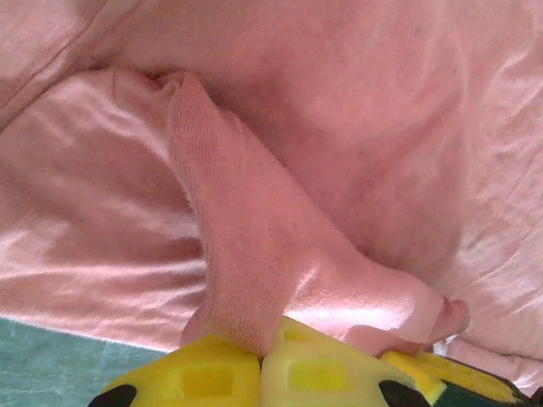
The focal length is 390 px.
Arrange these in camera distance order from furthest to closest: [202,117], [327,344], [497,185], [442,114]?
[497,185] → [442,114] → [202,117] → [327,344]

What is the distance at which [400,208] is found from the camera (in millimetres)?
217

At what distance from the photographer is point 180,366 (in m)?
0.070

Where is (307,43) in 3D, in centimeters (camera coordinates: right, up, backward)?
(1.4, 6.0, -14.3)

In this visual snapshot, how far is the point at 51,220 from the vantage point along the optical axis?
13.7 centimetres

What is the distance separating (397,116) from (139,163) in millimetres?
119

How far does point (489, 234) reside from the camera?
0.263m

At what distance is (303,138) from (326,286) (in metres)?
0.063

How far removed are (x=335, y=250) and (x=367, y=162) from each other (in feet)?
0.213

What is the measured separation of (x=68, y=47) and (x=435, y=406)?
0.216 meters

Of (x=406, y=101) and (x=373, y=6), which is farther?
(x=406, y=101)

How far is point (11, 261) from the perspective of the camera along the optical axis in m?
0.135

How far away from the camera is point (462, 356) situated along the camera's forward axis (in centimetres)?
34.2

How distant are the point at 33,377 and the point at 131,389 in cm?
16.0

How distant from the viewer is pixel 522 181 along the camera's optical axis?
0.247 m

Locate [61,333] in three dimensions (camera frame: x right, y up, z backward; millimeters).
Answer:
(-96, -60, -175)

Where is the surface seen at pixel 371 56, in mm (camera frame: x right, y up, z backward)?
(40, 59, -155)

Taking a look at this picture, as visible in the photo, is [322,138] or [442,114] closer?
[322,138]

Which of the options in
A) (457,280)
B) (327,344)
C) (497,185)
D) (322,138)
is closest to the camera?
(327,344)

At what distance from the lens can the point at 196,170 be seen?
3.81 inches

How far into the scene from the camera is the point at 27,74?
12.0 centimetres

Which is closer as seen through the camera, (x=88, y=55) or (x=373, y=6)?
(x=88, y=55)

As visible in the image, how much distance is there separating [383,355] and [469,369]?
0.053 m
